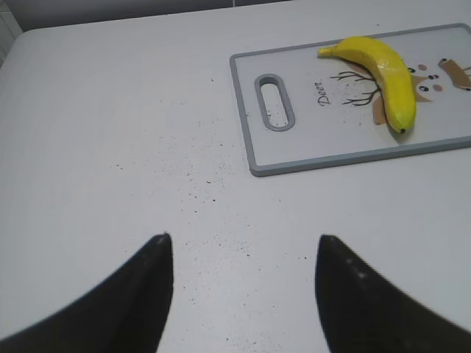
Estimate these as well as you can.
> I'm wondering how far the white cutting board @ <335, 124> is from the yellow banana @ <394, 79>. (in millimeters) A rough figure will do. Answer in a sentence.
The estimated distance from the white cutting board @ <335, 124> to the yellow banana @ <394, 79> is 88 mm.
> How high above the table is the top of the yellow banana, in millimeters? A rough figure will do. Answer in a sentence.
The top of the yellow banana is 40 mm above the table.
